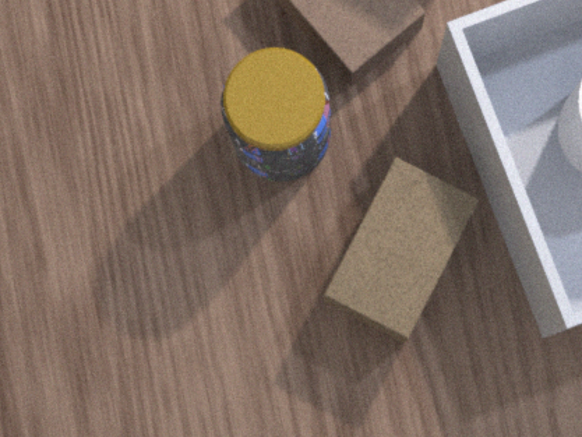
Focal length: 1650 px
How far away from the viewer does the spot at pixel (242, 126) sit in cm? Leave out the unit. 100.0
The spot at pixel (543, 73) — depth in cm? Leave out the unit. 112.9
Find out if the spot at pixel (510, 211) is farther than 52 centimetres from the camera Yes
